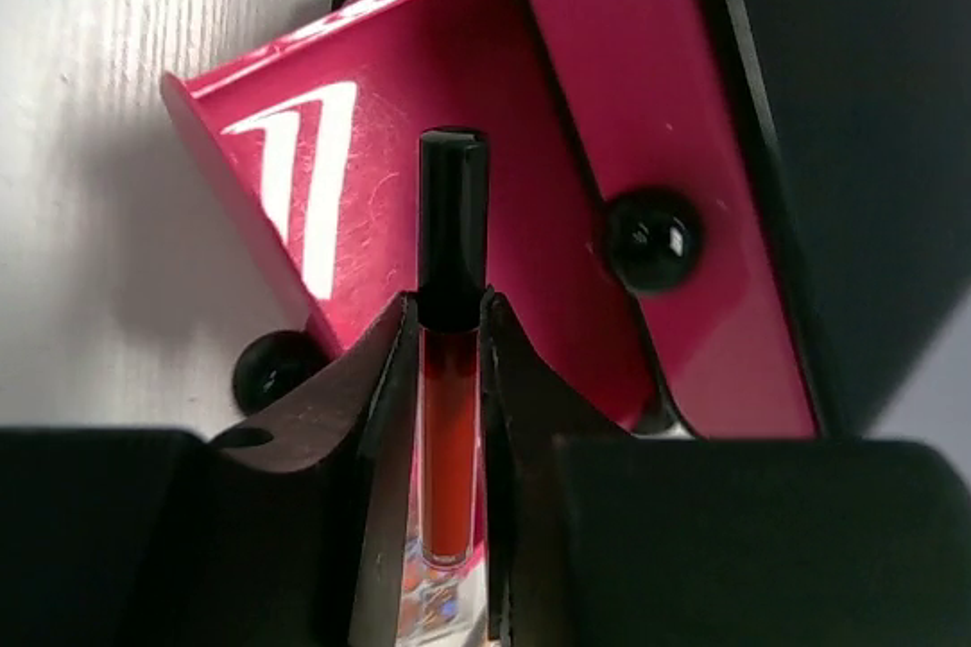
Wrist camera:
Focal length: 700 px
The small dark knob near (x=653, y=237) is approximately 1.0 inches in width.
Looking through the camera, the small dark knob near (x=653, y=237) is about 7.0 inches away.
